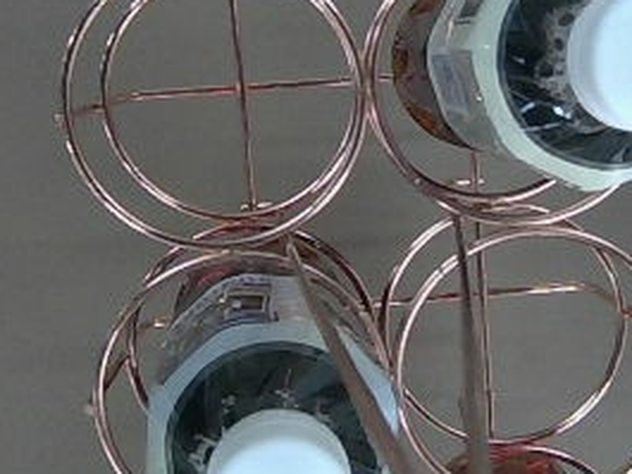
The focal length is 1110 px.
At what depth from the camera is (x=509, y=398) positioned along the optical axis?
1.593 feet

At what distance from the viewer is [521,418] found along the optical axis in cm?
48.6

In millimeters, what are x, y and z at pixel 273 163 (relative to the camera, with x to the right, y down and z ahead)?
(-18, -32, 483)

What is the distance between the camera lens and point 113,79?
1.592 ft

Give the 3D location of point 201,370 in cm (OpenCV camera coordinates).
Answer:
(-3.1, 3.6, 30.8)

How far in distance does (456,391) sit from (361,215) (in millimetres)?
88

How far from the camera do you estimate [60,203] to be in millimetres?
492

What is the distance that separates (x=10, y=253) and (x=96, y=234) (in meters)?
0.039

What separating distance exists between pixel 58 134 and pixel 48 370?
10.4 centimetres

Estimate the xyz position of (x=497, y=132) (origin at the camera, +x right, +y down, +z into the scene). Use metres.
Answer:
(0.050, -0.029, 0.304)

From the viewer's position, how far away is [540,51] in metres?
0.285

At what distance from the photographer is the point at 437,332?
48.5 centimetres

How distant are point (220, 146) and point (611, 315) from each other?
0.609ft

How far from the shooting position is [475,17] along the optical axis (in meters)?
0.299

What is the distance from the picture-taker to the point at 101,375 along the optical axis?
0.480 meters

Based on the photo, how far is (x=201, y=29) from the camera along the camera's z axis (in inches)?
18.88

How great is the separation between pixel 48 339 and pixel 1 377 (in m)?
0.027
